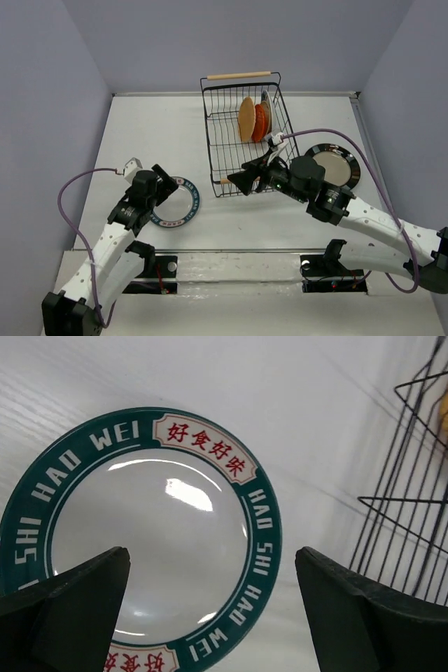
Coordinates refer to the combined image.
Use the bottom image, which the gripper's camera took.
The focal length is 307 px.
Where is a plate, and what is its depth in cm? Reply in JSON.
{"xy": [139, 549], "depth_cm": 22.3}
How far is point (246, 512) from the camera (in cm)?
25.5
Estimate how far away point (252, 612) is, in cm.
25.7
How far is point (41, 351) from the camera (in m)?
0.182
